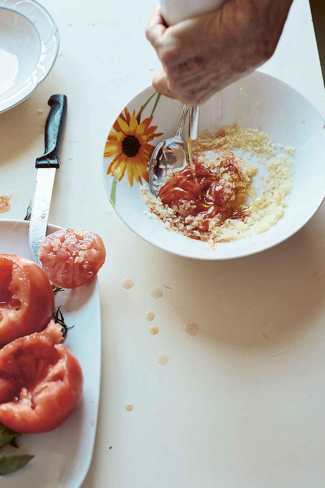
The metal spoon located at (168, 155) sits 29.9 inches from the camera.
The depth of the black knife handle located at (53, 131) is 31.1 inches.
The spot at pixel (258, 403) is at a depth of 25.1 inches.
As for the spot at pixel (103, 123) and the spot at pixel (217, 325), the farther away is the spot at pixel (103, 123).
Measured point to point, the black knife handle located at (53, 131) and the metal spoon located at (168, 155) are 5.9 inches apart.
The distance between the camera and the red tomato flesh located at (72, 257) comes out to 26.5 inches.
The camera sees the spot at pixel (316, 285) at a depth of 27.1 inches.
